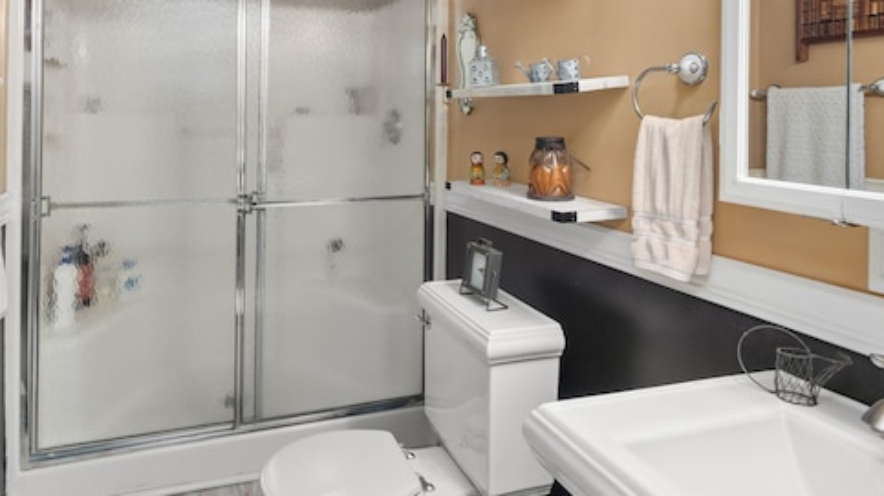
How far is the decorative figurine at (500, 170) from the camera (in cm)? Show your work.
Edge pixels: (502, 151), (501, 186)
True size ≈ 12.2 cm
Size in the image = √((502 - 501)² + (186 - 151)²) = 35 px
Focal length ≈ 620 px
Distance = focal length · true size / size in the image = 620 · 12.2 / 35 = 216.1 cm
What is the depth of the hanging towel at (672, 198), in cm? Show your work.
Edge pixels: (672, 118), (672, 278)
True size ≈ 35.4 cm
Size in the image = 278 - 118 = 160 px
Distance = focal length · true size / size in the image = 620 · 35.4 / 160 = 137.2 cm
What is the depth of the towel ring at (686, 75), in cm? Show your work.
Edge pixels: (631, 101), (716, 101)
True size ≈ 18.6 cm
Size in the image = 716 - 631 = 85 px
Distance = focal length · true size / size in the image = 620 · 18.6 / 85 = 135.7 cm
